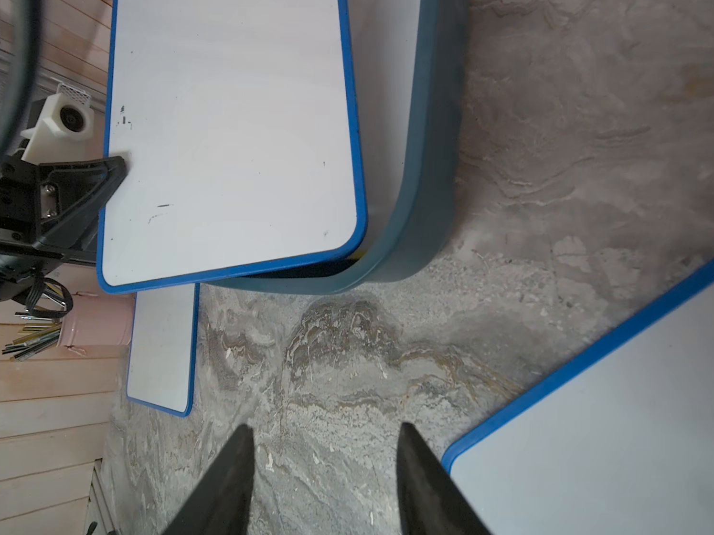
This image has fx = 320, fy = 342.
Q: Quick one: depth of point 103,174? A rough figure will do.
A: 0.21 meters from the camera.
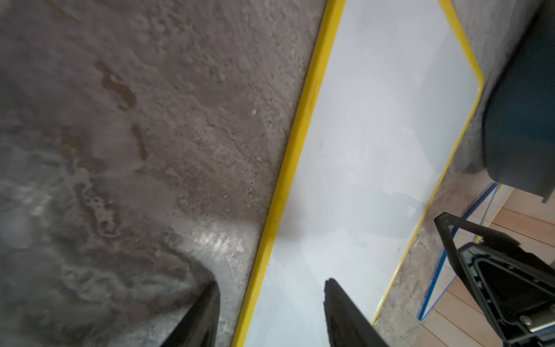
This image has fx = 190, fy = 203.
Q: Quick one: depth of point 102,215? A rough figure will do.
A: 0.06 meters from the camera.
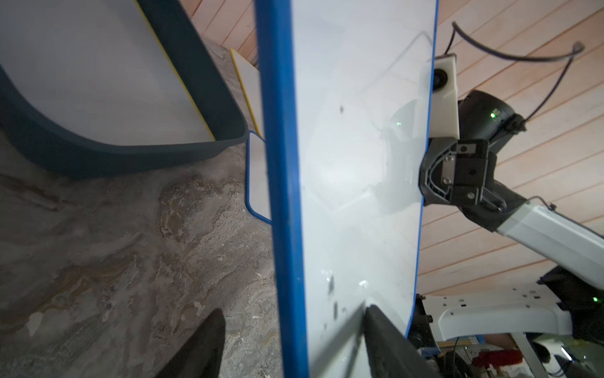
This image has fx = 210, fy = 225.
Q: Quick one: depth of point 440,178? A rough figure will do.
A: 0.22 meters from the camera.
